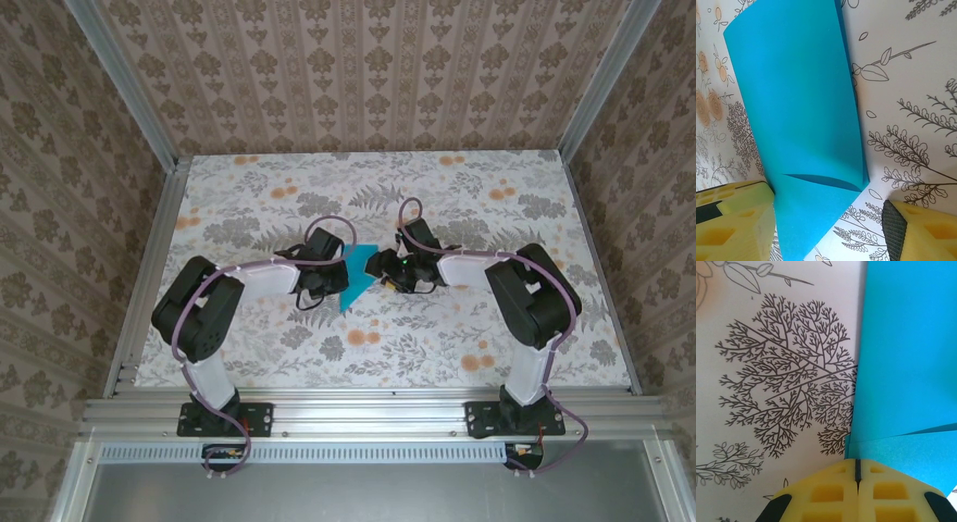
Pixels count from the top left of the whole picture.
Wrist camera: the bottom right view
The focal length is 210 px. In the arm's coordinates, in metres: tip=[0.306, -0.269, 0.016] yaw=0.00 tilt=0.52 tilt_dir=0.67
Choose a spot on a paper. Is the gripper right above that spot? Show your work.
Paper: pixel (933, 353)
Where the gripper would land: (855, 467)
Offset right in the picture: about 0.041 m
Offset up in the picture: about 0.051 m
Picture right, in the arm's axes = (cos(yaw), sin(yaw)) = (cos(0.00), sin(0.00)) = (1.000, 0.000)
Picture up, in the arm's axes = (-sin(yaw), cos(yaw)) = (0.000, 1.000)
Move = offset right * picture right + offset up * picture up = 0.041 * (1.000, 0.000) + 0.051 * (0.000, 1.000) = (0.041, 0.051) m
New position = tip + move = (0.306, -0.269) + (0.041, 0.051) = (0.347, -0.218) m
Distance to move = sqrt(0.041^2 + 0.051^2) = 0.065 m
Lined up (within 0.02 m)? 0.065 >= 0.02, so no
